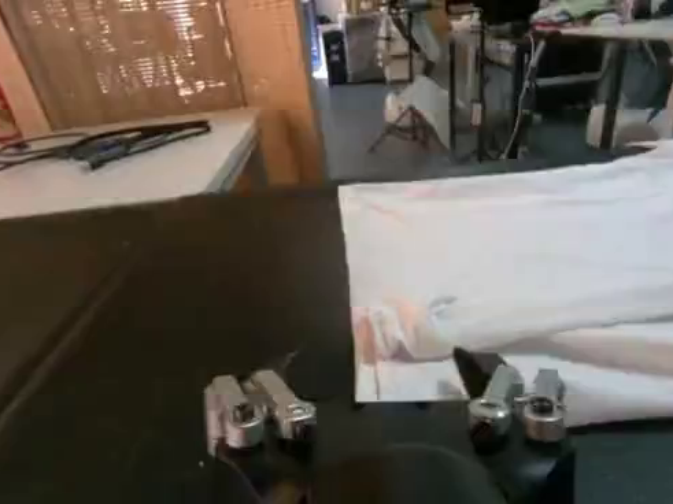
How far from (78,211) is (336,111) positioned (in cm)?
440.2

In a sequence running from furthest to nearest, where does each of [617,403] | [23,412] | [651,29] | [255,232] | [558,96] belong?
[558,96] > [651,29] > [255,232] > [23,412] > [617,403]

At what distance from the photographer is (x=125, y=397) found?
26.9 cm

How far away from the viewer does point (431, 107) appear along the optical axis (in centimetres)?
306.8

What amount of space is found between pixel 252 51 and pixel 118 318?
864 mm

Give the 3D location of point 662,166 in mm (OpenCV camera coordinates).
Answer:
(341, -90, 452)

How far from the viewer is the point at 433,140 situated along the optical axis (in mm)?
3367

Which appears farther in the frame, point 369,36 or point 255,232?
point 369,36

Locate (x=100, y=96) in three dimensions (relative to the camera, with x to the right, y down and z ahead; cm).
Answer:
(-60.9, -40.3, 120.5)

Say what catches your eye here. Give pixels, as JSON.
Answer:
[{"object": "shirt", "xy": [580, 262]}]

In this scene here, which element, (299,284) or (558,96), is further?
(558,96)

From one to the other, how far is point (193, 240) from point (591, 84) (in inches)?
154.64

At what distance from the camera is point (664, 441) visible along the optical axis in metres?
0.191

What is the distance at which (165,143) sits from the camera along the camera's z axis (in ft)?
2.788

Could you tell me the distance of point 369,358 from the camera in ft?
0.858

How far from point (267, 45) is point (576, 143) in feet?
8.558

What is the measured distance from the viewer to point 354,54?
5.841 meters

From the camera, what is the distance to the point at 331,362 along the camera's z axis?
269 millimetres
